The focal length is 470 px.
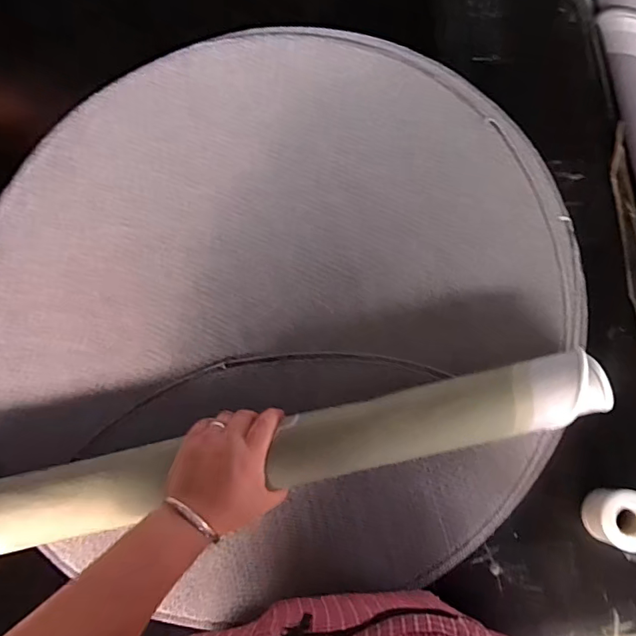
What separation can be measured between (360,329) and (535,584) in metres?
0.377

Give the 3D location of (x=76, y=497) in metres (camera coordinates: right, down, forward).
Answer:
(-0.247, 0.194, 0.542)

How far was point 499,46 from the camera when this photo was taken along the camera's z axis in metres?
0.735

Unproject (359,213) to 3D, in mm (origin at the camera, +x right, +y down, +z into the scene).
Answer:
(64, -140, 650)

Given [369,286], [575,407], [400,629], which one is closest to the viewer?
[400,629]

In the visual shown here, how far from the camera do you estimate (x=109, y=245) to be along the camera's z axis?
2.299 feet

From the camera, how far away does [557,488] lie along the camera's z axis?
511 mm

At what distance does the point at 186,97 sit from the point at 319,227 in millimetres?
293

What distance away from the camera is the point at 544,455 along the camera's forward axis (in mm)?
523

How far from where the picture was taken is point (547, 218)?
59.8 centimetres

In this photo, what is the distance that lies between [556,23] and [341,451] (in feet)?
2.395

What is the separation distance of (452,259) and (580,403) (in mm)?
252

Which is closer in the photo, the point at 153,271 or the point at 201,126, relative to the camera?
the point at 153,271

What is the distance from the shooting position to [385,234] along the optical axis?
0.636 metres

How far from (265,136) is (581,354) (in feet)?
1.697

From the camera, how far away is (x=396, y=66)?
0.716m

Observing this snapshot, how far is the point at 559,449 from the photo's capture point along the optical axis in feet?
1.724

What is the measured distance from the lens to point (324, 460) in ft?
1.636

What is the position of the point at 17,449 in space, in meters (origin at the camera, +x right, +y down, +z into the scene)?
(-0.358, 0.167, 0.651)

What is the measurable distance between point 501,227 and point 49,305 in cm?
60.0

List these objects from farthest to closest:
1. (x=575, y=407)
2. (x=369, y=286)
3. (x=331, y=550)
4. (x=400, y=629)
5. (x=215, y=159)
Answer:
(x=215, y=159) > (x=369, y=286) > (x=331, y=550) > (x=575, y=407) > (x=400, y=629)

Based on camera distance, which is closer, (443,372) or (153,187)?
(443,372)

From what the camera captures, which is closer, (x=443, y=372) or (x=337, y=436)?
(x=337, y=436)
